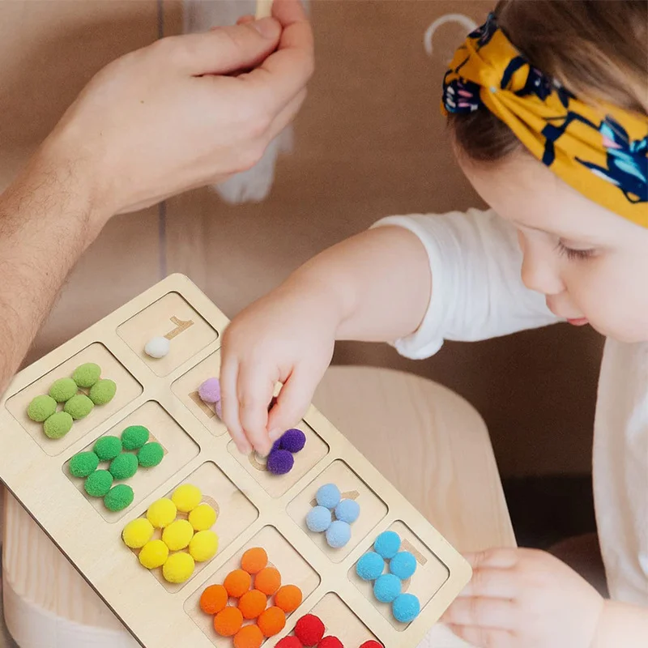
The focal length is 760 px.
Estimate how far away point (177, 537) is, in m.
0.492
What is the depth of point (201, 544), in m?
0.494
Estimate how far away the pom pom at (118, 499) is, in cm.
49.4
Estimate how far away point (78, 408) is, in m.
0.524
